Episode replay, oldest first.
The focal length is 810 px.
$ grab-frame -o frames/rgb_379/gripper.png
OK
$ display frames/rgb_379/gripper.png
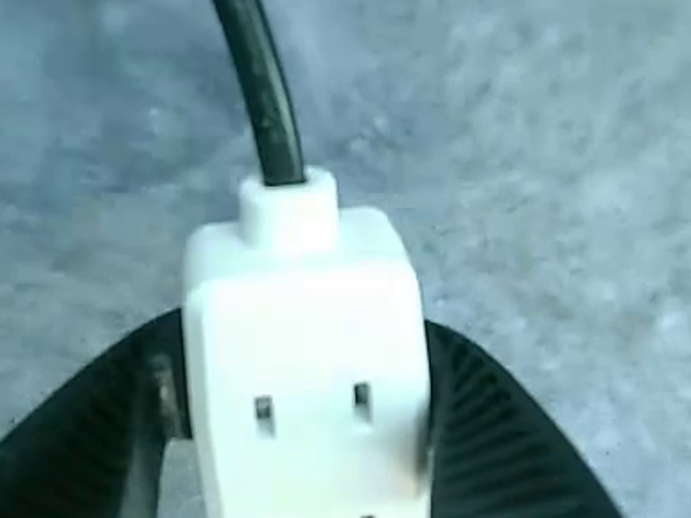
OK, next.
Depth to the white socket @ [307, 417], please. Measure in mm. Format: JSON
{"result_mm": 106}
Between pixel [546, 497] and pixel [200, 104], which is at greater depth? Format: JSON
{"result": "pixel [200, 104]"}
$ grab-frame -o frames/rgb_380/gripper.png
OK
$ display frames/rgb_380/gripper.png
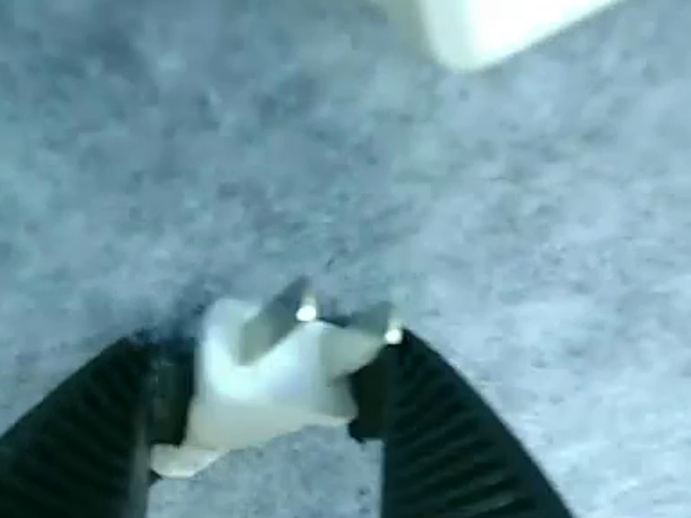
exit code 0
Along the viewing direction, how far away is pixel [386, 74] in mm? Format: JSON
{"result_mm": 91}
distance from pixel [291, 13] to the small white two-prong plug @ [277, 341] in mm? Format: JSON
{"result_mm": 54}
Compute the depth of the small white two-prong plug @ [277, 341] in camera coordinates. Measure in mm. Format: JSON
{"result_mm": 120}
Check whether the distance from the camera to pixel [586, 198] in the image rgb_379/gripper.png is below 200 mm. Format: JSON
{"result": true}
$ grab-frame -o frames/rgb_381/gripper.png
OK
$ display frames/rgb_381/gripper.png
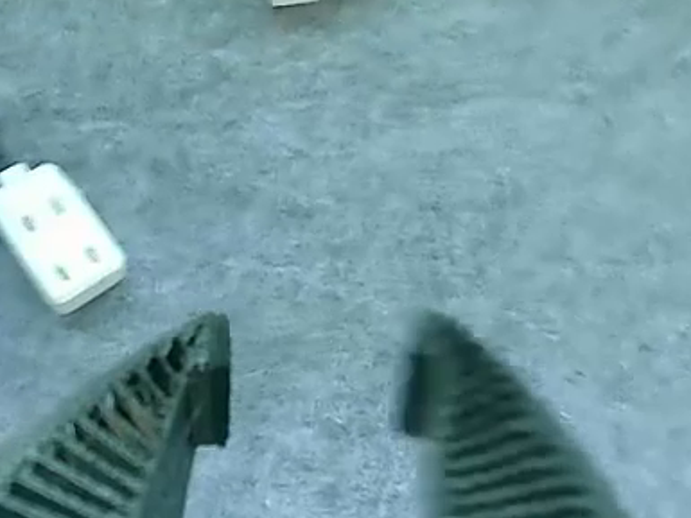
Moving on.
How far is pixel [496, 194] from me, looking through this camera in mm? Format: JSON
{"result_mm": 301}
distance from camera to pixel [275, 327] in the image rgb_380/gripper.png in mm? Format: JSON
{"result_mm": 120}
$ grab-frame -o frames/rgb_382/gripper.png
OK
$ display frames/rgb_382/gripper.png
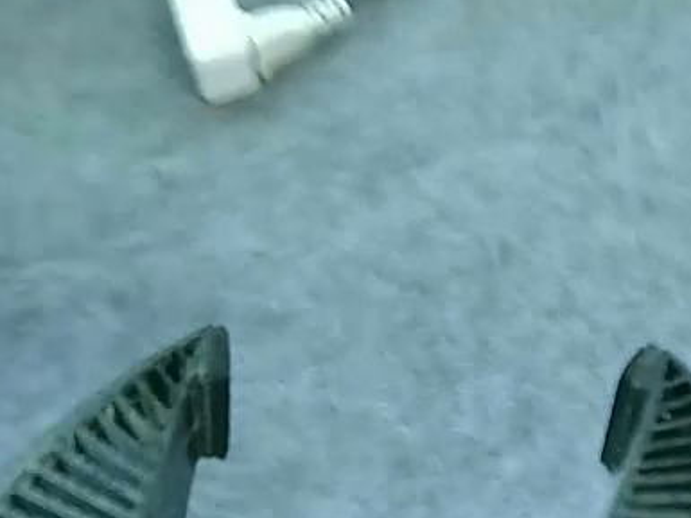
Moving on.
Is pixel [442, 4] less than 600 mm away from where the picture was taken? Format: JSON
{"result": true}
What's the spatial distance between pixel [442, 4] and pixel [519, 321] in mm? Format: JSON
{"result_mm": 115}
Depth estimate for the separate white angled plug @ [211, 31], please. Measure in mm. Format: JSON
{"result_mm": 262}
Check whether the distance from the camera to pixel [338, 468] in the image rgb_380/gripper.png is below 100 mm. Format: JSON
{"result": false}
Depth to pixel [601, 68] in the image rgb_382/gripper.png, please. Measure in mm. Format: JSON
{"result_mm": 282}
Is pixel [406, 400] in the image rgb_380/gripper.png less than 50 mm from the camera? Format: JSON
{"result": false}
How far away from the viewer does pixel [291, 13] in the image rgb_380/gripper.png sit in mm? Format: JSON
{"result_mm": 83}
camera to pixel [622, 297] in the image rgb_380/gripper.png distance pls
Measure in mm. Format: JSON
{"result_mm": 135}
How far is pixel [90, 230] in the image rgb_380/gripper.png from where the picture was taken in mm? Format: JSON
{"result_mm": 99}
